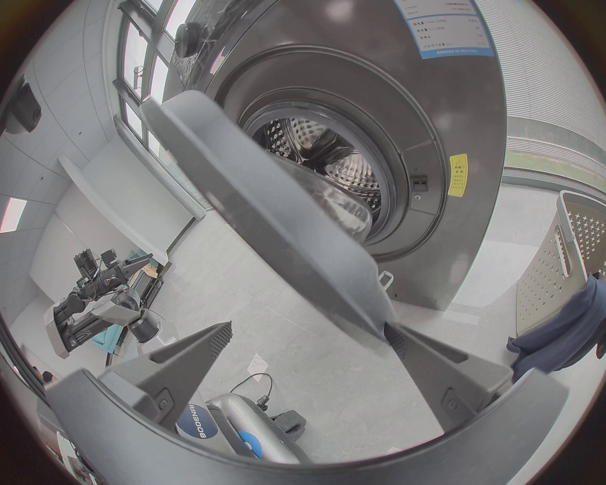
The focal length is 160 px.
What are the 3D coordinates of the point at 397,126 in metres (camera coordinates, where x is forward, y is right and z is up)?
(0.136, 0.099, 0.121)

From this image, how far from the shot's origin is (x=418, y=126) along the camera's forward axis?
0.396 feet

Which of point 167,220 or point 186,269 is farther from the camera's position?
point 167,220

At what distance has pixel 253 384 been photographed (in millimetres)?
546

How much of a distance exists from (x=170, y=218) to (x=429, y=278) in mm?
3567

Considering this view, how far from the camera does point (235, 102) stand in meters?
0.197

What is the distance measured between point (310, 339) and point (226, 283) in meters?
0.790

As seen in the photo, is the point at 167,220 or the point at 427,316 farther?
the point at 167,220

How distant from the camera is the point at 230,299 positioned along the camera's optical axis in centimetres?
97.9

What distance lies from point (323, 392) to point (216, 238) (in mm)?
1834

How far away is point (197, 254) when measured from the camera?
183.1 cm

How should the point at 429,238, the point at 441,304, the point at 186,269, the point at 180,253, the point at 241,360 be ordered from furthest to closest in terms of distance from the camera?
the point at 180,253
the point at 186,269
the point at 241,360
the point at 441,304
the point at 429,238

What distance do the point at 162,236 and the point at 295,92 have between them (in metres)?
3.393

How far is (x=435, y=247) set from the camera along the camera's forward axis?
0.232 metres

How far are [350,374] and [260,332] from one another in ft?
1.486

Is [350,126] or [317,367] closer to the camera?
[350,126]

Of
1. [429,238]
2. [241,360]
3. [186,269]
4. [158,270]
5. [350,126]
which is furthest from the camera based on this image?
[158,270]

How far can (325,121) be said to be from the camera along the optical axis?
173mm

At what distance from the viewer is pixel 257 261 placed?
1.079 m

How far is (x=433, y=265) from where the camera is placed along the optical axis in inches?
10.55

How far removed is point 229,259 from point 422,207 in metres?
1.374

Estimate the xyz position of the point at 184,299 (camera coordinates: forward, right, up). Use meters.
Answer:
(1.298, -1.126, -0.544)

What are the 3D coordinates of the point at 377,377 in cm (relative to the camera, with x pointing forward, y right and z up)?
(38.7, 22.5, -41.3)
